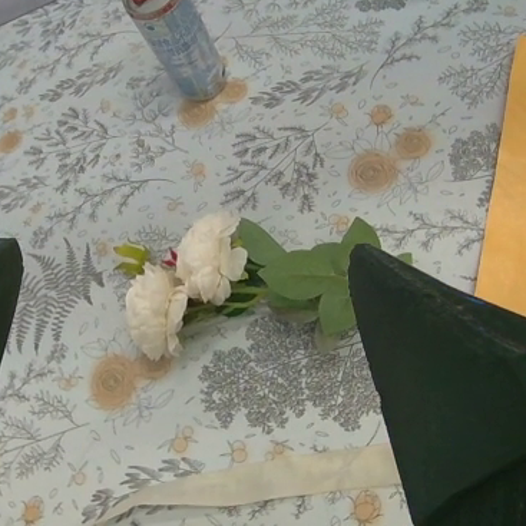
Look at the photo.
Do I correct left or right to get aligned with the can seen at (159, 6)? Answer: Left for the can seen at (159, 6).
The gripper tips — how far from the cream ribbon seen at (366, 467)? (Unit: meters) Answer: The fingertips are 0.317 meters from the cream ribbon seen at (366, 467).
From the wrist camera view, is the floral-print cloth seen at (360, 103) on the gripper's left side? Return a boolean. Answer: false
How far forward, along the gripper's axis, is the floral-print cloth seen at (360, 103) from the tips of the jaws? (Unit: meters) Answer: 0.297 meters in the pointing direction.
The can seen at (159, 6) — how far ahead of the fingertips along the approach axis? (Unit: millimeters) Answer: 318 millimeters in the pointing direction.
